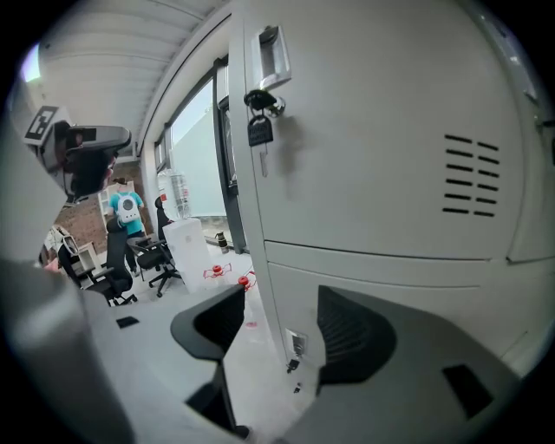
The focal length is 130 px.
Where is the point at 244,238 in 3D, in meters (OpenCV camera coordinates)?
(-0.390, 0.170, 1.384)

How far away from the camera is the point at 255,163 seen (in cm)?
13.3

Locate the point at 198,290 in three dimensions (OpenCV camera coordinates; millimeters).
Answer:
(-780, 653, 1044)

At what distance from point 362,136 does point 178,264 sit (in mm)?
1437

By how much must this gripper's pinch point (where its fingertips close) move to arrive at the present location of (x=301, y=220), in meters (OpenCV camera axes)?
(0.028, -0.055, 0.021)

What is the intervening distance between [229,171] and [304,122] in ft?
4.066

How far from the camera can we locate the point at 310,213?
120 mm

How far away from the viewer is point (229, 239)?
4.854ft

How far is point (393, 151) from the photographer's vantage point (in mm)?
71

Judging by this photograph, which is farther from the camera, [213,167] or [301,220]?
[213,167]

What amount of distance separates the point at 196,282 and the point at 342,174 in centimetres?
138.5

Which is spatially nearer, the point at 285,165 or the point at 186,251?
the point at 285,165

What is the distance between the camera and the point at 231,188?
3.840 feet

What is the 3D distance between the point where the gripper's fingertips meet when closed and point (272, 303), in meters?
0.124

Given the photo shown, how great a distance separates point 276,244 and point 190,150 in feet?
6.824

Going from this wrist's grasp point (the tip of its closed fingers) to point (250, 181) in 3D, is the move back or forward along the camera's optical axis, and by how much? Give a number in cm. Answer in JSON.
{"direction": "forward", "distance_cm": 3.7}

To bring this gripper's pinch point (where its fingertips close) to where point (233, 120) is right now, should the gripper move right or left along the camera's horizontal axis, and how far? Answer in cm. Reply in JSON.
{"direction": "left", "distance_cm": 4.9}

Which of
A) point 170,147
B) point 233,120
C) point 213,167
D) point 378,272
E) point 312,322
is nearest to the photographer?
point 378,272

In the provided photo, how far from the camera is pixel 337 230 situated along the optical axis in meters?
0.111

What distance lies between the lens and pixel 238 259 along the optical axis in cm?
123.5

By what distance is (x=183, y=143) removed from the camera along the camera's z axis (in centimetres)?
154.0

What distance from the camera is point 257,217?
15.4cm

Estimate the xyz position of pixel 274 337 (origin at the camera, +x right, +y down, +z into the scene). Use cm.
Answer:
(-1.4, 27.1, 24.9)

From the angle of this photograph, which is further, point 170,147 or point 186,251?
point 170,147

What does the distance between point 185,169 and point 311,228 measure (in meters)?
2.289

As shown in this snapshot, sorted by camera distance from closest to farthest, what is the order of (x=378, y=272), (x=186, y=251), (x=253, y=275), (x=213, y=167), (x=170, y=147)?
(x=378, y=272)
(x=253, y=275)
(x=186, y=251)
(x=213, y=167)
(x=170, y=147)

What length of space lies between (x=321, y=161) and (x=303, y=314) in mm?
200
